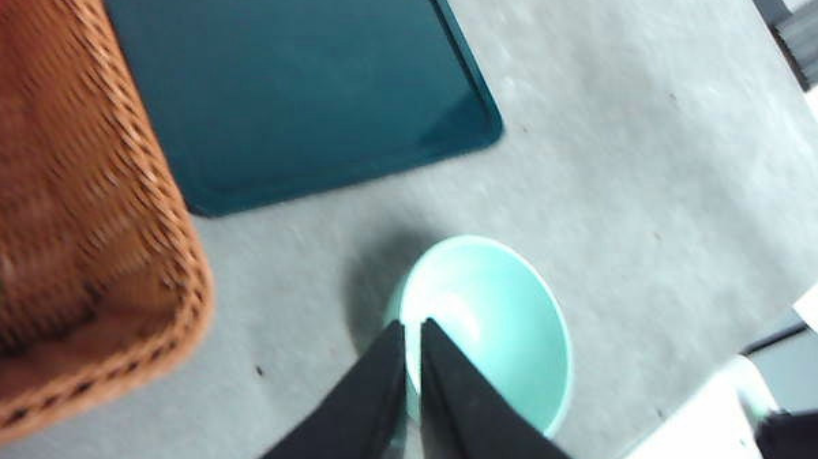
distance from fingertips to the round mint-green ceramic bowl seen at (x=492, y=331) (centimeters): 28.7
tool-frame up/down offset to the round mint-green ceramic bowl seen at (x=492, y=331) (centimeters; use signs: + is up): -15.5
